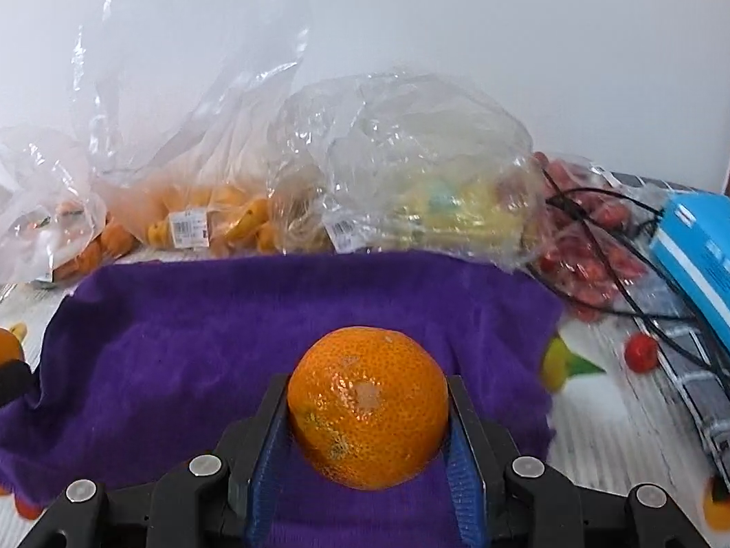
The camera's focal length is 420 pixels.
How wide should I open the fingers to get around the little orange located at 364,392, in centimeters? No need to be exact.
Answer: about 4 centimetres
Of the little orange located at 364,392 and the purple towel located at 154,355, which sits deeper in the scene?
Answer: the purple towel
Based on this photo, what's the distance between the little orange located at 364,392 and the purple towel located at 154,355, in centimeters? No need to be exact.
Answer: about 26 centimetres
